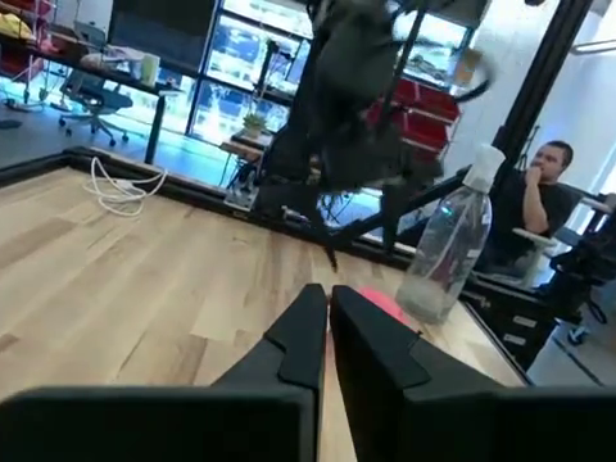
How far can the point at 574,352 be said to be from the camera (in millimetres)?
3266

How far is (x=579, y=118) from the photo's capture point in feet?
13.86

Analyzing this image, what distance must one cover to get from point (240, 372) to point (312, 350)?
0.044 ft

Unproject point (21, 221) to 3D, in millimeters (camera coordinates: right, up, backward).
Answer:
(-370, 12, -517)

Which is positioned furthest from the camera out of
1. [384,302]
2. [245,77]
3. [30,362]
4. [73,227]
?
[245,77]

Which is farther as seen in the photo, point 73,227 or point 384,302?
point 384,302

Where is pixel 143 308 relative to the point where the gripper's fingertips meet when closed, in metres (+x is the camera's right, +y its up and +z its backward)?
(-0.177, -0.060, -0.311)

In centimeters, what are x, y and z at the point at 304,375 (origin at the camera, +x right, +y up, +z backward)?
(-0.1, -2.2, -6.2)

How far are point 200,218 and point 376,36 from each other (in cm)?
46.7

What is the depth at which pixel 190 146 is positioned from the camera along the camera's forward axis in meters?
4.08

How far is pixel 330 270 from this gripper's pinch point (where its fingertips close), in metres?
0.57

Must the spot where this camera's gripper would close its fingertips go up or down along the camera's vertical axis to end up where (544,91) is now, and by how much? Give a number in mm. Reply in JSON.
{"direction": "up", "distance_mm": 266}

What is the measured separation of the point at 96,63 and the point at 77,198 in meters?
3.47

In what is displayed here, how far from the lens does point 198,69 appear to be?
13.047 ft

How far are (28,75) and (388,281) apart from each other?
481.8 cm

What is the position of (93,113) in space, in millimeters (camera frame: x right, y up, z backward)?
(-2247, 1225, -4239)

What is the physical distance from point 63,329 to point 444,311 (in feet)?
1.64

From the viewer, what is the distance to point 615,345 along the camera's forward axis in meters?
3.51

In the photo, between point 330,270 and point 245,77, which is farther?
point 245,77

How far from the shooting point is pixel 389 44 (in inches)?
14.11

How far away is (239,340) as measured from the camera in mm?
416

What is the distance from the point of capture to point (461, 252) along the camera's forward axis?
0.59 m

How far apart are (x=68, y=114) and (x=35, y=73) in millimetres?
482

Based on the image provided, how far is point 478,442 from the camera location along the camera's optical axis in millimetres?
39

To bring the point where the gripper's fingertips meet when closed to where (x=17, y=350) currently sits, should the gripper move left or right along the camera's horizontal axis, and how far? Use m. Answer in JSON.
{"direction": "left", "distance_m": 0.238}

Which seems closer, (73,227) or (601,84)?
(73,227)

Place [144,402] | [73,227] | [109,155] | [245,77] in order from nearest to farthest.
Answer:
1. [144,402]
2. [73,227]
3. [109,155]
4. [245,77]
